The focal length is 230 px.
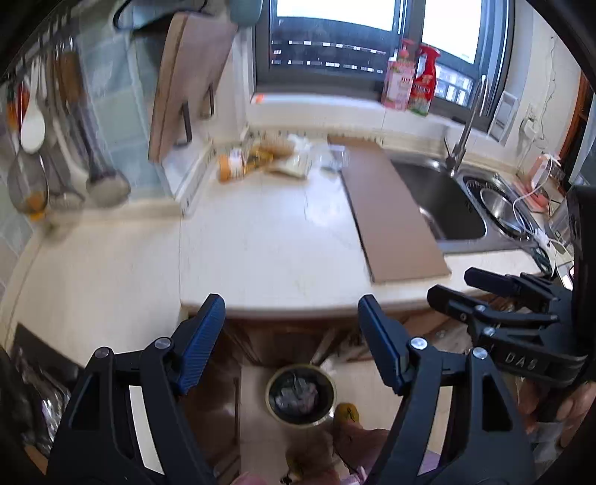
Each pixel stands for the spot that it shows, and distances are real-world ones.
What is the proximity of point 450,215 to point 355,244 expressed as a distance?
610 millimetres

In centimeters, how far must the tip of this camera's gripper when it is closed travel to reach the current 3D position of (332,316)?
27.5

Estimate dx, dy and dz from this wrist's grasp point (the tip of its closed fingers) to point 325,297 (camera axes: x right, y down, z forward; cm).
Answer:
(5.3, 6.2, 23.8)

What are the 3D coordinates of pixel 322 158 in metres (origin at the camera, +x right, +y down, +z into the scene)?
(0.084, -0.235, 0.650)

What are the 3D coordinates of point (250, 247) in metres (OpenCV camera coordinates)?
(-0.082, 0.017, 0.431)

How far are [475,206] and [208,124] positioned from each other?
37.06 inches

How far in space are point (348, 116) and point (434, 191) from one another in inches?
18.11

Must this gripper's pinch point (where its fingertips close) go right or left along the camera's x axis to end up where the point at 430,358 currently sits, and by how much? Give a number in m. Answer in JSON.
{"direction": "right", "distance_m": 0.050}

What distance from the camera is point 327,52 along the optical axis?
2.229 ft

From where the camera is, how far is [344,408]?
0.846 meters

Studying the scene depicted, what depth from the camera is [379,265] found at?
15.97 inches

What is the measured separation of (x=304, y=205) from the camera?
51.1 centimetres

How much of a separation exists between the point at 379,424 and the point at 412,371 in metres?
1.183

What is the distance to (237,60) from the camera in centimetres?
48.9

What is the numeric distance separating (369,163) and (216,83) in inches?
19.43

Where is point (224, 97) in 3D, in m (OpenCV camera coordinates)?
(-0.199, -0.404, 0.553)

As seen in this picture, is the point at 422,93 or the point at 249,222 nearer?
the point at 249,222

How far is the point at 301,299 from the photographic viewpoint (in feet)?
1.198

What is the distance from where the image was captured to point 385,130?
76.7 centimetres

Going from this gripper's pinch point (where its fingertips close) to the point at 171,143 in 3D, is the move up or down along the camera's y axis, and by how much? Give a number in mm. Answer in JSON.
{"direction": "up", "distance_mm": 206}

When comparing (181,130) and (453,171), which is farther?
(453,171)

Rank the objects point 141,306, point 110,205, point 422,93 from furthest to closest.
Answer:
point 422,93 > point 110,205 > point 141,306

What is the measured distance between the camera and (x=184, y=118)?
0.330m

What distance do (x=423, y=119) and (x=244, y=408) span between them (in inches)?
58.60

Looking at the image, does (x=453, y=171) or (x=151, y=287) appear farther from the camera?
(x=453, y=171)

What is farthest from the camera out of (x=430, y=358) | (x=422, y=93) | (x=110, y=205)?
(x=422, y=93)

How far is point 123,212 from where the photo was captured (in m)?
0.453
